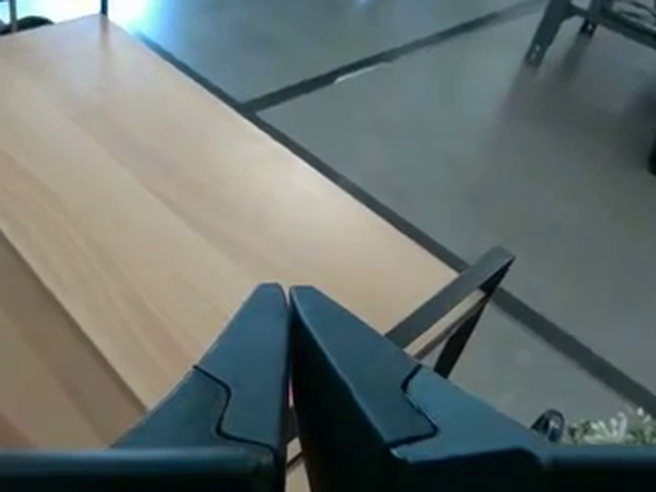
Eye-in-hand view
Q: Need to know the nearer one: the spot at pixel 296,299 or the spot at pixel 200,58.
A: the spot at pixel 296,299
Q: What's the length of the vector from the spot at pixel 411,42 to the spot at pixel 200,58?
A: 1.00 meters
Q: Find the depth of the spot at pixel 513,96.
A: 2.74 meters
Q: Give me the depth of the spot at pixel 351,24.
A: 2.95 meters
